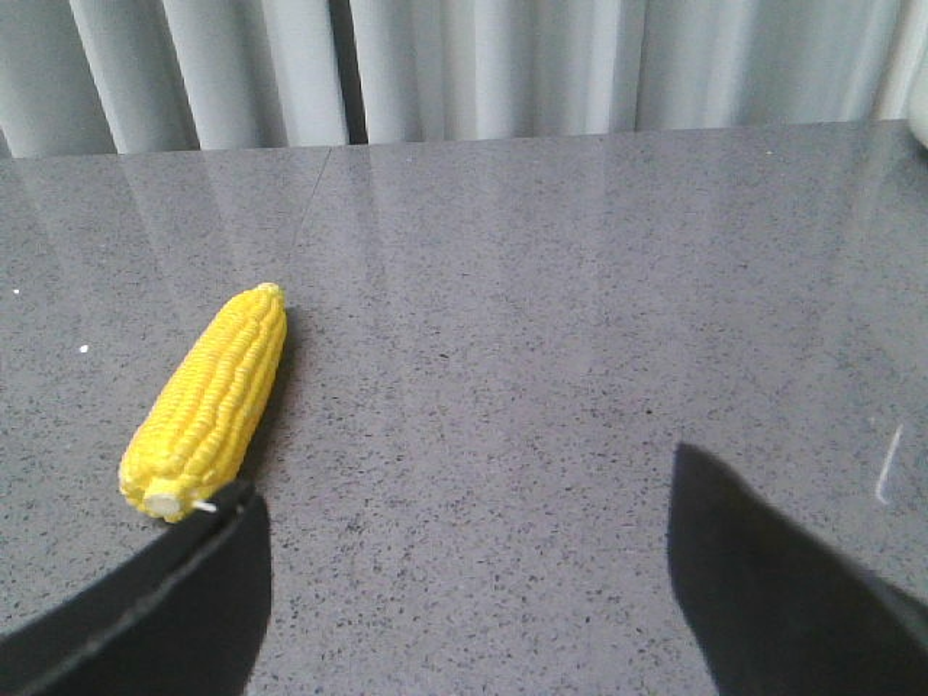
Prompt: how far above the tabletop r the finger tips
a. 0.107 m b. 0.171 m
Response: b. 0.171 m

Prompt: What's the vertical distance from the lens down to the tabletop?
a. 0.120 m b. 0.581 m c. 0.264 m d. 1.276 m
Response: c. 0.264 m

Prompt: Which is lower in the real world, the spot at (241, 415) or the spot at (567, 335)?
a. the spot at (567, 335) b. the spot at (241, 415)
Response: a. the spot at (567, 335)

